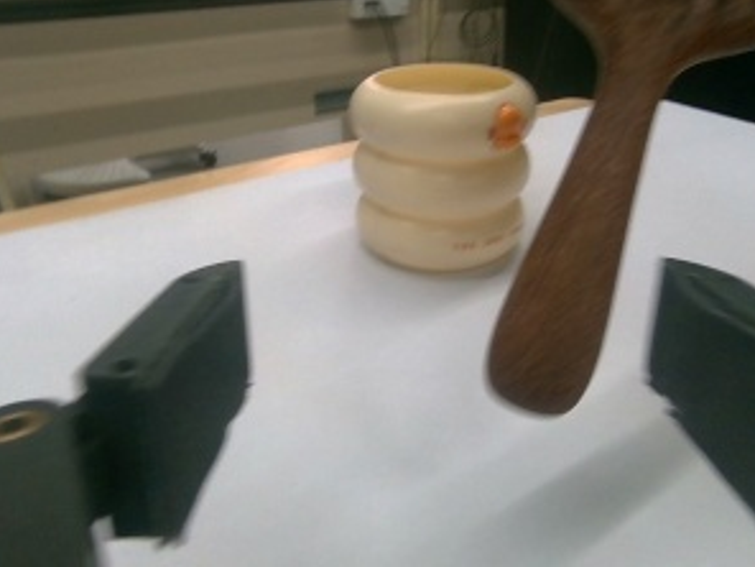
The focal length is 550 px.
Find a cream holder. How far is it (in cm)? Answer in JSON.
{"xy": [439, 113], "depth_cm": 26.3}
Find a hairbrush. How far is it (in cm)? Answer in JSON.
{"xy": [669, 11], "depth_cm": 15.1}
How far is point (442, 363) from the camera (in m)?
0.246
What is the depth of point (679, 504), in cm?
18.3
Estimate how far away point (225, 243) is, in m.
0.345
